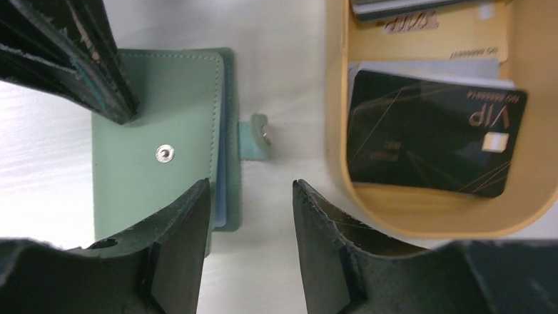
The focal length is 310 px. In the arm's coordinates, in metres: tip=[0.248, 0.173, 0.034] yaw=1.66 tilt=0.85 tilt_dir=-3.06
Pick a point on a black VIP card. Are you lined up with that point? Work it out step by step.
Black VIP card: at (432, 130)
Spot straight below the gripper: (250, 177)
Offset right in the picture ≈ 0.090 m
Offset up in the picture ≈ 0.026 m
Picture right, in the arm's axes = (cos(yaw), sin(yaw)) = (cos(1.66), sin(1.66)) = (-0.089, 0.996)
Picture up, in the arm's axes = (-sin(yaw), cos(yaw)) = (-0.996, -0.089)
Move = offset right × picture right + offset up × picture up = 0.090 × (-0.089, 0.996) + 0.026 × (-0.996, -0.089) = (-0.034, 0.087) m
Target = tip + move = (0.248, 0.173) + (-0.034, 0.087) = (0.214, 0.260) m
Distance to move = √((-0.034)² + 0.087²) = 0.093 m
Lined up (within 0.02 m)? 0.093 ≥ 0.02, so no
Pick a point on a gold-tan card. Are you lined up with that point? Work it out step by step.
Gold-tan card: at (460, 31)
Spot straight below the gripper: (250, 177)
Offset right in the picture ≈ 0.111 m
Offset up in the picture ≈ 0.078 m
Picture right, in the arm's axes = (cos(yaw), sin(yaw)) = (cos(1.66), sin(1.66)) = (-0.089, 0.996)
Picture up, in the arm's axes = (-sin(yaw), cos(yaw)) = (-0.996, -0.089)
Move = offset right × picture right + offset up × picture up = 0.111 × (-0.089, 0.996) + 0.078 × (-0.996, -0.089) = (-0.088, 0.104) m
Target = tip + move = (0.248, 0.173) + (-0.088, 0.104) = (0.160, 0.277) m
Distance to move = √((-0.088)² + 0.104²) = 0.136 m
Lined up (within 0.02 m)? 0.136 ≥ 0.02, so no
